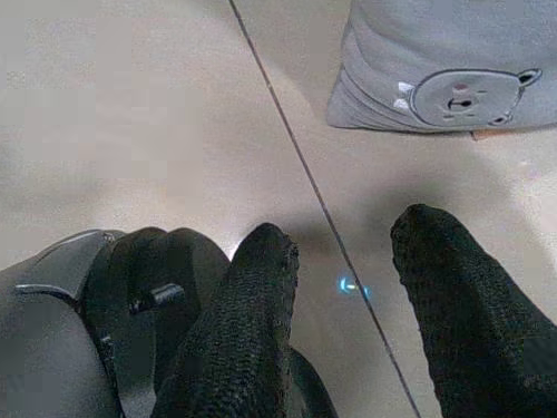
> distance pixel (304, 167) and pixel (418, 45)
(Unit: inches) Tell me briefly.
Straight-line distance, pixel (304, 167) to pixel (418, 45): 7.6in.
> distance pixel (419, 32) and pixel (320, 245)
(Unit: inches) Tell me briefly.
Straight-line distance, pixel (419, 32) to pixel (320, 245): 9.4in.
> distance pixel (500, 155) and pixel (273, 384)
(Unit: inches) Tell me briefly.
Straight-line distance, pixel (500, 155) to pixel (273, 384): 16.2in.
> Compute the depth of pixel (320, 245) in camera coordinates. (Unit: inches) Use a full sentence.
Relative to the camera, pixel (320, 245) sits at a depth of 18.0in.
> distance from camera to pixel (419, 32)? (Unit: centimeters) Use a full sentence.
Measured from the camera, pixel (419, 32) is 27.4cm away.
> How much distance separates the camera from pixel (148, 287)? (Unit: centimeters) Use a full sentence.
Measured from the camera, pixel (148, 287) is 17.8cm away.
